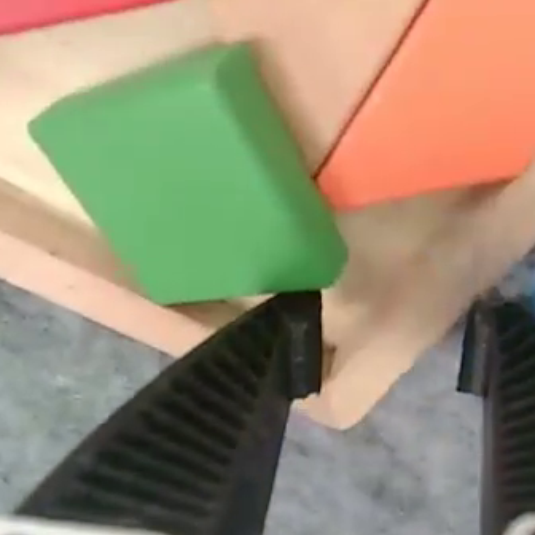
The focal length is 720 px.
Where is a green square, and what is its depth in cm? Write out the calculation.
Location: (177, 155)
Opposite edges: (132, 73), (240, 295)
Size in the image = √((240 − 132)² + (295 − 73)²) = 247 px
Real size ≈ 3.8 cm
Distance from the camera = focal length × real size ÷ size in the image = 720 × 3.8 ÷ 247 = 11.1 cm
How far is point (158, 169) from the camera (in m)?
0.104
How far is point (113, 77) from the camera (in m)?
0.110
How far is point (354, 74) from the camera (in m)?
0.101
